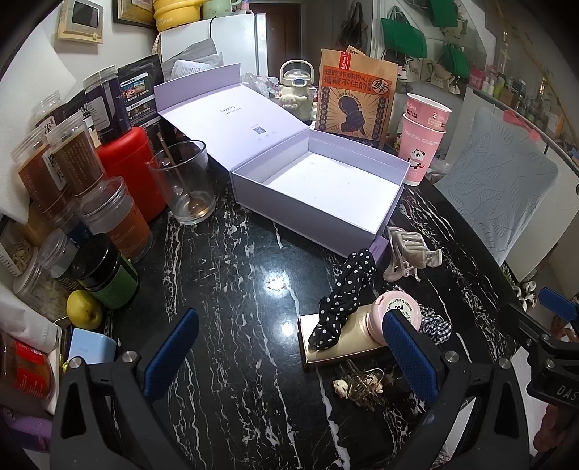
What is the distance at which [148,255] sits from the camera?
0.947ft

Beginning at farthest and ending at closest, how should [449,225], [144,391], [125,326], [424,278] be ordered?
[449,225]
[424,278]
[125,326]
[144,391]

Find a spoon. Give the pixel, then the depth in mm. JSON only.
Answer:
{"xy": [183, 183], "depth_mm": 264}

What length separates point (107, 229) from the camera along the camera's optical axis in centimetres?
21.8

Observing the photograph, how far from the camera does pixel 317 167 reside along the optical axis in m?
0.419

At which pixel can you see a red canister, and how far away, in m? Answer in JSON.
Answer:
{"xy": [132, 170], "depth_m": 0.258}

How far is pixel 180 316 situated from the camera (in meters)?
0.096

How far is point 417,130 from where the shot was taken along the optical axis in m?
0.303

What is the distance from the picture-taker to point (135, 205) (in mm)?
260

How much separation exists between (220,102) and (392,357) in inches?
20.34

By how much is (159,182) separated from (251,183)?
12.9cm

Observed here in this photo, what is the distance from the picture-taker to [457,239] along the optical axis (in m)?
0.304

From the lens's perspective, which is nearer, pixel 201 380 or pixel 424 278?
pixel 201 380

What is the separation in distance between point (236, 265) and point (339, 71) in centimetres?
39.9

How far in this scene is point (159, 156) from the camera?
0.276m

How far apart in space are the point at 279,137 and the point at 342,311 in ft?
1.102

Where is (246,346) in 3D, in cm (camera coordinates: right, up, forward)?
(-4.4, -10.6, 21.2)

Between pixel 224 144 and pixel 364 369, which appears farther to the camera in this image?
pixel 224 144

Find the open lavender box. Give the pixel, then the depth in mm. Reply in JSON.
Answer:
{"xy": [322, 192], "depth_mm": 369}

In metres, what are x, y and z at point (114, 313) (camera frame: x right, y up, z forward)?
(-0.239, -0.094, 0.224)
